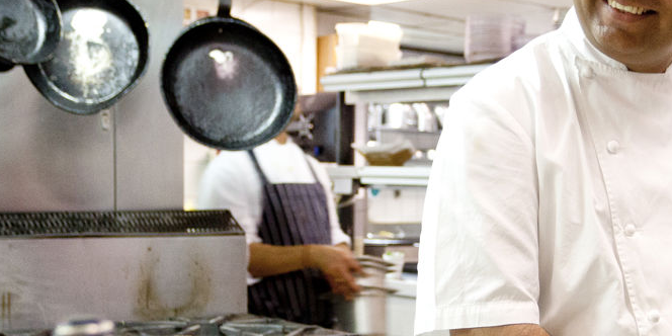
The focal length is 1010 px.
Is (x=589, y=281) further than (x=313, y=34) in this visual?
No

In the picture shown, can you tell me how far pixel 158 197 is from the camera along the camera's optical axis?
312 cm

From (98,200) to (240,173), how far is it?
28.9 inches

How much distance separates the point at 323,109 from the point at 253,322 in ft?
10.0

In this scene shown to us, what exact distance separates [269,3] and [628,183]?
23.4ft

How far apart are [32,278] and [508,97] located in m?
1.76

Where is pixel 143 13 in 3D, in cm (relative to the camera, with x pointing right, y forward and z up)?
(-58, 310, 46)

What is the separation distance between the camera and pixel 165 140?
313cm

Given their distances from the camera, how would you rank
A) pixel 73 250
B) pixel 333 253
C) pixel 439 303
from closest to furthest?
pixel 439 303 < pixel 73 250 < pixel 333 253

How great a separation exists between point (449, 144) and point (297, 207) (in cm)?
240

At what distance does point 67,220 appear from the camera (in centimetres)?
288

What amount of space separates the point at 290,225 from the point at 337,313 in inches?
15.3

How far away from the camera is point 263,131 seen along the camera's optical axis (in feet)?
9.77

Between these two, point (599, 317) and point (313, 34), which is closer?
point (599, 317)

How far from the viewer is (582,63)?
1397mm

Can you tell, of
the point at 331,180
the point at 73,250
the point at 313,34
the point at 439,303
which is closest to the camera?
the point at 439,303

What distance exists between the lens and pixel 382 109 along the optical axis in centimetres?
756

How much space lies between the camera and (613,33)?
130cm

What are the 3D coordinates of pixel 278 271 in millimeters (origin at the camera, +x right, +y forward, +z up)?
(-200, 3532, -365)

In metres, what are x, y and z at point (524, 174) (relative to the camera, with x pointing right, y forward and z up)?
(0.24, 1.29, -0.01)

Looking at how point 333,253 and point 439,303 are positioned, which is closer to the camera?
point 439,303

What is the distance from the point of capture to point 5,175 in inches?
112

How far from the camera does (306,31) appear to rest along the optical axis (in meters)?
8.56
